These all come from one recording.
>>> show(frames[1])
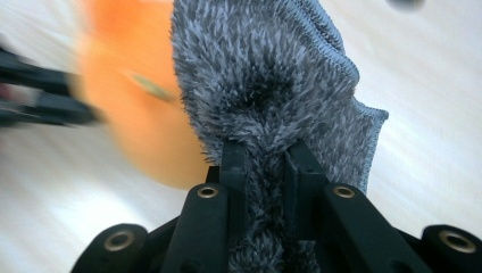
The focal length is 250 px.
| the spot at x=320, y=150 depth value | 0.106 m |
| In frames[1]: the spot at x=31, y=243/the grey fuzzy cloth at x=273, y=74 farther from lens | the spot at x=31, y=243 |
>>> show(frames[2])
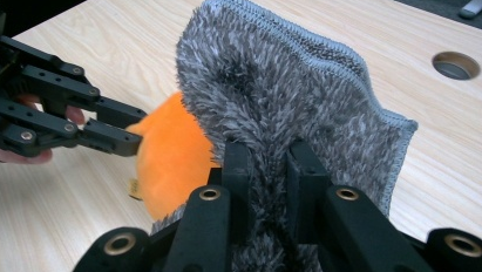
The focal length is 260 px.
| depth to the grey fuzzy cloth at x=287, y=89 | 0.094 m |
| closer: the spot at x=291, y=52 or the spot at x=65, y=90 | the spot at x=291, y=52 |
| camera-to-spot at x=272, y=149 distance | 0.092 m |
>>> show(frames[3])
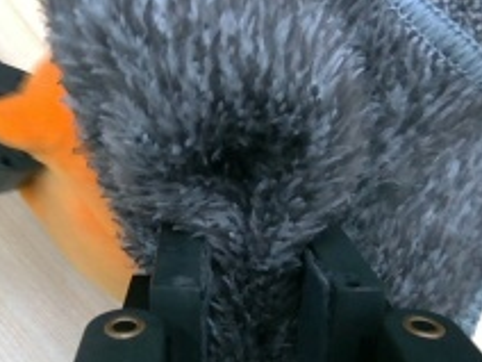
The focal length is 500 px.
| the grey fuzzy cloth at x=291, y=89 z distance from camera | 0.084 m |
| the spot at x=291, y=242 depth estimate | 0.089 m |
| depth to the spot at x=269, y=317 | 0.090 m |
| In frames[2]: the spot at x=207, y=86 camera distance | 0.094 m |
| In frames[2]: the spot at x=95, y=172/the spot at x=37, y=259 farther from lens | the spot at x=95, y=172 |
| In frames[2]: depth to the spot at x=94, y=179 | 0.266 m |
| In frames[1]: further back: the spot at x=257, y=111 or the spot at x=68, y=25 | the spot at x=68, y=25 |
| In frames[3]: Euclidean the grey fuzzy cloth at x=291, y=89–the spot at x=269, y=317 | 0.041 m |
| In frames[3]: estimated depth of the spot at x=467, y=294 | 0.112 m |
